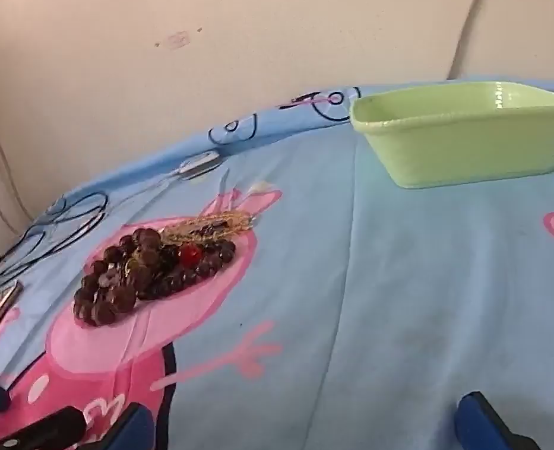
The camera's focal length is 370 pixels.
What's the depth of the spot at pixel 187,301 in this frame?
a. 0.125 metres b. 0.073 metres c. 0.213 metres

c.

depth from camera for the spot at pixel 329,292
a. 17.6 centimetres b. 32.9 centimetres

a.

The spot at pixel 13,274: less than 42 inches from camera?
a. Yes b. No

a.

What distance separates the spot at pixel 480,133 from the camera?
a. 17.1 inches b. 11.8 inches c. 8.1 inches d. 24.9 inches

c.

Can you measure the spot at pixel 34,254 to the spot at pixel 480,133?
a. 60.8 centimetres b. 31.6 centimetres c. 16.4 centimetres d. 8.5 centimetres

a.

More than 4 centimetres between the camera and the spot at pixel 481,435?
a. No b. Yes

b.

